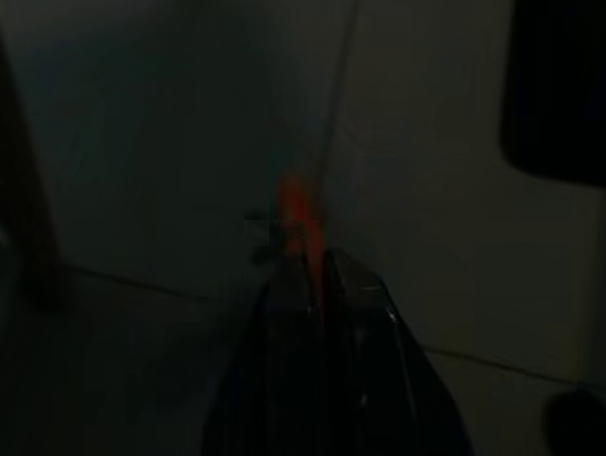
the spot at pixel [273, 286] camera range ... 0.093 m
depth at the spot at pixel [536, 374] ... 0.703 m
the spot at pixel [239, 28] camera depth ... 0.797 m
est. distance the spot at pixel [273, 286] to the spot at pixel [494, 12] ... 0.816 m
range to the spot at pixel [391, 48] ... 0.798 m
